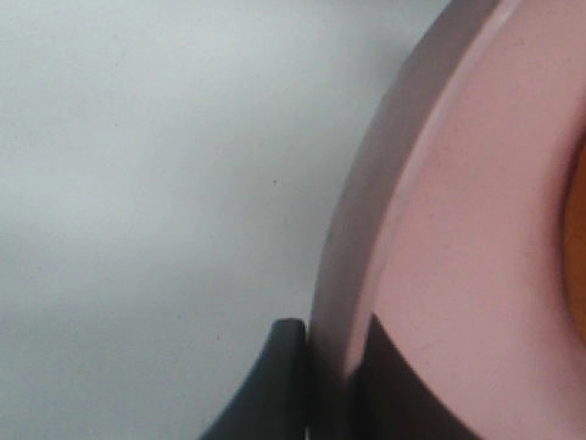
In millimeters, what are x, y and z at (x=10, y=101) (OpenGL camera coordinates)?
(-85, 35, -186)

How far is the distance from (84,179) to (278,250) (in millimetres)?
83

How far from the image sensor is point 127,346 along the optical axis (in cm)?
23.0

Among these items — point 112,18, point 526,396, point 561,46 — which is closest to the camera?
point 561,46

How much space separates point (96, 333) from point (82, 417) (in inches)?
1.30

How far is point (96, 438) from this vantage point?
0.769 feet

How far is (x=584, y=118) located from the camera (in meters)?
0.134

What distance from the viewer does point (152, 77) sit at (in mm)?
205

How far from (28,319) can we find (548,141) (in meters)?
0.170

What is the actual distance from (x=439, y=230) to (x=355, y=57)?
0.453 feet

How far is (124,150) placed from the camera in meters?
0.208

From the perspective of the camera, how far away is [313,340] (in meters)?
0.104

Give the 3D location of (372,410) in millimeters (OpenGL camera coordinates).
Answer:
(11, -26, -84)

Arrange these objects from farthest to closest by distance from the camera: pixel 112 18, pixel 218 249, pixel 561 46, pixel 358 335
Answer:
pixel 218 249
pixel 112 18
pixel 561 46
pixel 358 335

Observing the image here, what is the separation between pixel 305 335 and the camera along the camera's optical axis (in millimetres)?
107

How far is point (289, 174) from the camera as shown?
24.4 centimetres

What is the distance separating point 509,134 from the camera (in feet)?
0.412

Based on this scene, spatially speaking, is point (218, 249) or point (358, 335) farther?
point (218, 249)

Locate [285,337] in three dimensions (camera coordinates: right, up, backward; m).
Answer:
(-0.001, -0.020, -0.106)

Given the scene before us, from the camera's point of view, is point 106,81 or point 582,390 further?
point 106,81

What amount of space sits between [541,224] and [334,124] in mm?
124

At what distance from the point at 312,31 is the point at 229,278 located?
0.333 ft

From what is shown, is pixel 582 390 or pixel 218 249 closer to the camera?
pixel 582 390
